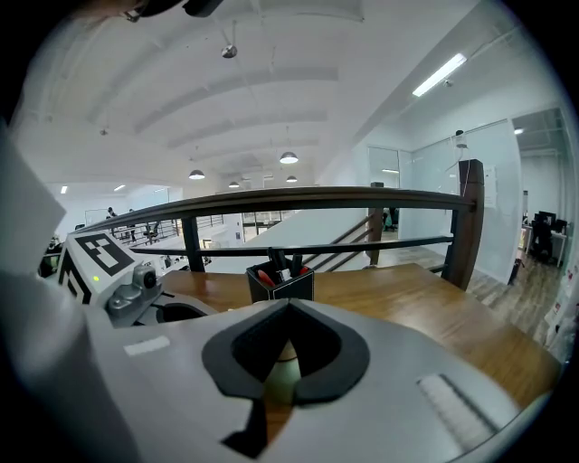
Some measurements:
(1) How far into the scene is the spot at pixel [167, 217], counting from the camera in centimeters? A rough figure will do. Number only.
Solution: 53
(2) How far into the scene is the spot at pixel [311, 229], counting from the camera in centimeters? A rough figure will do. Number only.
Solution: 220
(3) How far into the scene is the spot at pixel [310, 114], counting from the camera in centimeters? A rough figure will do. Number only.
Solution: 317
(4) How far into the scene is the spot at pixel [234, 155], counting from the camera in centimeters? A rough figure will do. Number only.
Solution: 502
